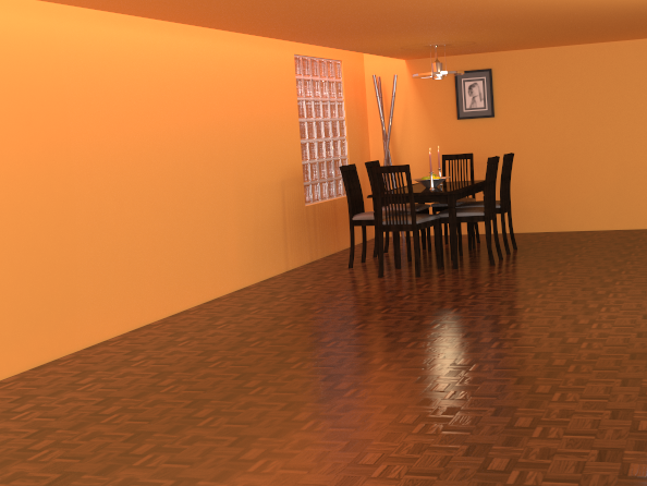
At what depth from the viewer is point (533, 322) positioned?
500 cm

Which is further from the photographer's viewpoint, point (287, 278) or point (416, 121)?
point (416, 121)

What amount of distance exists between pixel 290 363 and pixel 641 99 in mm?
5269

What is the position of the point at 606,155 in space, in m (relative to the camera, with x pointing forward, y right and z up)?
(8.63, 2.58, 0.80)

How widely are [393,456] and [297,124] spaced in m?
5.07

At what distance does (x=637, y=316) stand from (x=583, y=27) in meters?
2.90

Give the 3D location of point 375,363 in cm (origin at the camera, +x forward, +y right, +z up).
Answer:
(440, 24, -54)

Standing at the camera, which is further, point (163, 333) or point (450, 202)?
point (450, 202)

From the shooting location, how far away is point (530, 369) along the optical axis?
13.3 ft

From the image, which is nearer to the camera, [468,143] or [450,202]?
[450,202]

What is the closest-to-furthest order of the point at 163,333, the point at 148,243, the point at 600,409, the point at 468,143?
the point at 600,409 < the point at 163,333 < the point at 148,243 < the point at 468,143

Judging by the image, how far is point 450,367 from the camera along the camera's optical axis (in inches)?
165

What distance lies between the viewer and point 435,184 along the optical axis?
7.54 meters

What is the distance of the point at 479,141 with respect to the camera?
9063 mm

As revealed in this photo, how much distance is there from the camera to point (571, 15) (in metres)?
6.14

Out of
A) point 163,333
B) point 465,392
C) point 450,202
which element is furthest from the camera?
point 450,202

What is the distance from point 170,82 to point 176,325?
5.04 ft

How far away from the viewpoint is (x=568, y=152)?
8.76 m

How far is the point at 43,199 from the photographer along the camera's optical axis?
16.4ft

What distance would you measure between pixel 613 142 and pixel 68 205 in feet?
17.3

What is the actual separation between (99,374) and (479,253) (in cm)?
395

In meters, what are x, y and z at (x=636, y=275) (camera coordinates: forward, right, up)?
(6.17, 2.04, -0.21)

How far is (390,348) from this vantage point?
468 centimetres
